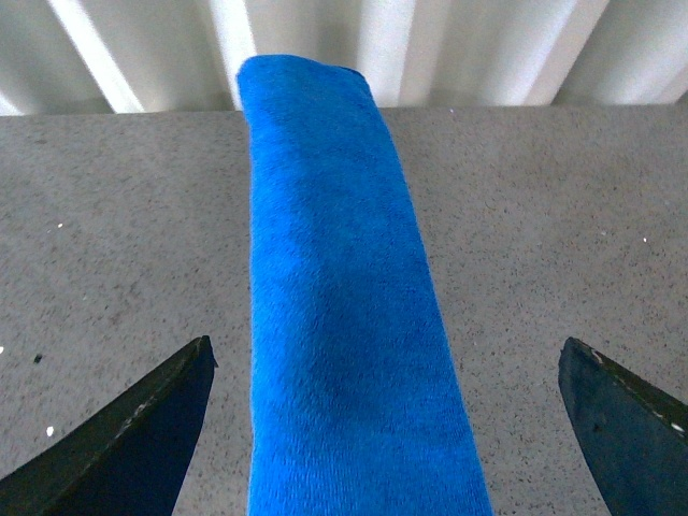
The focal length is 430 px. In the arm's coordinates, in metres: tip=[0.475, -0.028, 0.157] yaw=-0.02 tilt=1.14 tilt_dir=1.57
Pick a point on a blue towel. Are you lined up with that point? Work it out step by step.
Blue towel: pixel (361, 429)
Spot straight below the gripper: (364, 452)
Offset right in the image ≈ -0.001 m
Offset up in the image ≈ 0.010 m
Image right, in the arm's axes = (cos(yaw), sin(yaw)) = (cos(-0.02), sin(-0.02)) = (1.000, -0.020)
Image up, in the arm's axes = (-sin(yaw), cos(yaw)) = (0.020, 1.000)
Move = offset right * image right + offset up * image up = -0.001 * (1.000, -0.020) + 0.010 * (0.020, 1.000) = (-0.001, 0.010) m
Goal = tip + move = (0.475, -0.028) + (-0.001, 0.010) = (0.474, -0.018) m
Length of the move = sqrt((-0.001)^2 + 0.010^2) = 0.010 m
Lined up (within 0.02 m)? 0.010 < 0.02, so yes
